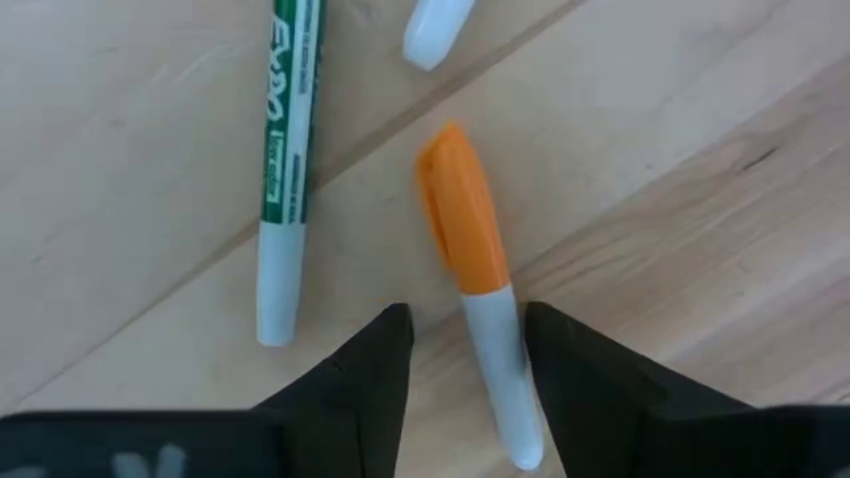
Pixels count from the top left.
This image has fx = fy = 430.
In the end effector frame, the vertical misalignment between the approach axis and the orange-capped marker @ (449,173) is 37 mm up.
For the fingers to line up with the orange-capped marker @ (449,173), the hand should shift 6 mm to the left.
